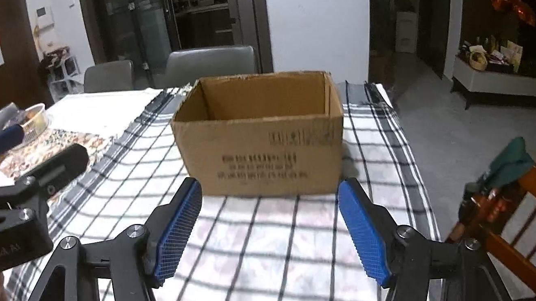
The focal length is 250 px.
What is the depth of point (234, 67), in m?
0.829
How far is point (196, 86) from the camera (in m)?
0.427
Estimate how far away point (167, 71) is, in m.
0.885
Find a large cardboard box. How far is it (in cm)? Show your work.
Pixel: (270, 133)
Edges: (174, 136), (342, 132)
Size in the image = √((342 - 174)² + (136 - 132)²) = 168 px
Actual size ≈ 22.4 cm
Depth = focal length · actual size / size in the image = 250 · 22.4 / 168 = 33.3 cm
